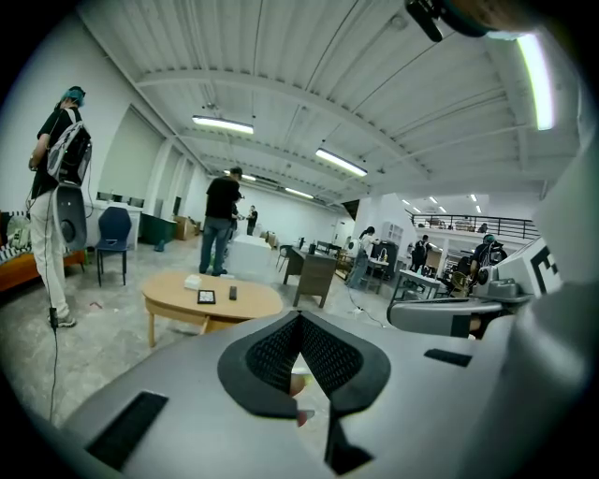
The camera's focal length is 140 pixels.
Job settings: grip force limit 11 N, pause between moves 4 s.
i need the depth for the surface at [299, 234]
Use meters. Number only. 6.12
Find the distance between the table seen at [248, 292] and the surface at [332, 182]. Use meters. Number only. 4.76
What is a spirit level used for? It is used to check whether a surface is perfectly horizontal or vertical.
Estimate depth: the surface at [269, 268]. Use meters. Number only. 3.44
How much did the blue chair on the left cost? Can't tell from the photo.
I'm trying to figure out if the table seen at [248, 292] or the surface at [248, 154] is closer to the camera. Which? table seen at [248, 292]
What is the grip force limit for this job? 11 N
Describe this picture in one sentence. A wide-angle view past a gripper with dark jaws shows a large white-walled room with several people, a low wooden table, chairs, desks and long ceiling lights.
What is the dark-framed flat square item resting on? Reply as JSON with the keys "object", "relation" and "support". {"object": "dark-framed flat square item", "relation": "on", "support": "low wooden table"}
